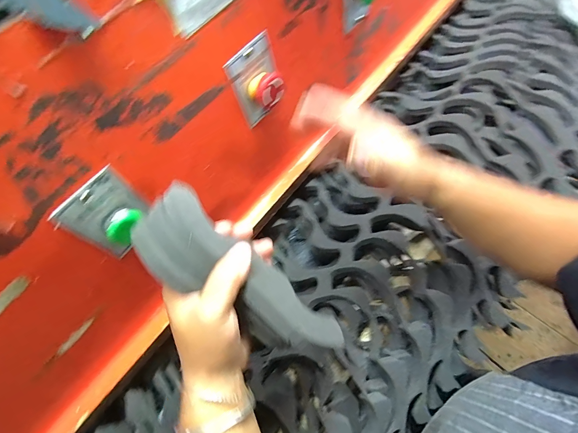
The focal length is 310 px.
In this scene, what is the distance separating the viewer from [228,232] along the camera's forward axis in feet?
0.872

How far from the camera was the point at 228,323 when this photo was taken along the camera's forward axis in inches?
9.11

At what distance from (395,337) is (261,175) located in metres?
0.294

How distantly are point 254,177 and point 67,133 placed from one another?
241 millimetres

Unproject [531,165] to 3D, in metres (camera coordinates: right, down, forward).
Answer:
(0.368, -0.077, 0.465)

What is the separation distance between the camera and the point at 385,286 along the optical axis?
1.336ft

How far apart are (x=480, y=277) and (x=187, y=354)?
0.392m

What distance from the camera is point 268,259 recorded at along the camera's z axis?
28.5 cm

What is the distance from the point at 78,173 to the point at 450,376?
1.638 ft

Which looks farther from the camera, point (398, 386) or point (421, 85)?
point (421, 85)

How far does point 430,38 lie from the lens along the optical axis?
0.657 metres

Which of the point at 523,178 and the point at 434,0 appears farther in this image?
the point at 434,0

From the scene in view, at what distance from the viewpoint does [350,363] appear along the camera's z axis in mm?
373

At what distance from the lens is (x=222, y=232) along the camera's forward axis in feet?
0.860

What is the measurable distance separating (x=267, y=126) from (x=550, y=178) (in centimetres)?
41.9

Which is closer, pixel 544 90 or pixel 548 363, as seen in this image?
pixel 548 363

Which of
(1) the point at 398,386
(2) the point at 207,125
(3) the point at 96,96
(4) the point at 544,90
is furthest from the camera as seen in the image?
(4) the point at 544,90

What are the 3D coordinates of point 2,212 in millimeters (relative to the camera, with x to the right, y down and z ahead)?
(-210, -3, 224)

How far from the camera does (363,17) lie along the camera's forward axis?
45.1 centimetres

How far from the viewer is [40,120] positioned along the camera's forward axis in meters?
0.215

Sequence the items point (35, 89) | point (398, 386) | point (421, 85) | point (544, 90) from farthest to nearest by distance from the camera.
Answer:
point (421, 85) → point (544, 90) → point (398, 386) → point (35, 89)

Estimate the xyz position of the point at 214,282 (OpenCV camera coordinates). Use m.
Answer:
(-0.057, 0.051, 0.234)

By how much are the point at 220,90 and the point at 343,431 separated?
0.407 metres
